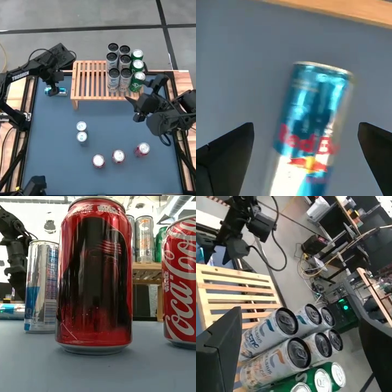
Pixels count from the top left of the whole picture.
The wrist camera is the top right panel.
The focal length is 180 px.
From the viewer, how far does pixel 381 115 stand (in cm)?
17.5

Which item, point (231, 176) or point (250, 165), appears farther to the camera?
point (250, 165)

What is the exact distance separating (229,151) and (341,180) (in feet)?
0.468

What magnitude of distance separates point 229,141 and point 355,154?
0.453ft

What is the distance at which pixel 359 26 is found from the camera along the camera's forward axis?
0.171m

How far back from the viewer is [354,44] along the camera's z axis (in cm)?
17.3

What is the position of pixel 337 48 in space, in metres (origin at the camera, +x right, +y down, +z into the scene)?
(0.042, -0.048, 0.172)

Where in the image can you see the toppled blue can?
(313,128)

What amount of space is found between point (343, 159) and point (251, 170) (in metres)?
0.092

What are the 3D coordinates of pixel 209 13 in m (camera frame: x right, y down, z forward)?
(-0.082, -0.082, 0.168)

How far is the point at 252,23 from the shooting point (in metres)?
0.169

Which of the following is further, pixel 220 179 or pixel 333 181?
pixel 333 181

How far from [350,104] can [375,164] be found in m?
0.092

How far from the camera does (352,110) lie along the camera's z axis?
0.175m

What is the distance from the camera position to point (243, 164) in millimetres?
88

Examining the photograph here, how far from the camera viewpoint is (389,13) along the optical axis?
16.3cm

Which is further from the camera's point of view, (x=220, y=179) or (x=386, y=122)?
(x=386, y=122)

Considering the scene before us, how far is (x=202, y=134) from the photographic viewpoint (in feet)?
0.560
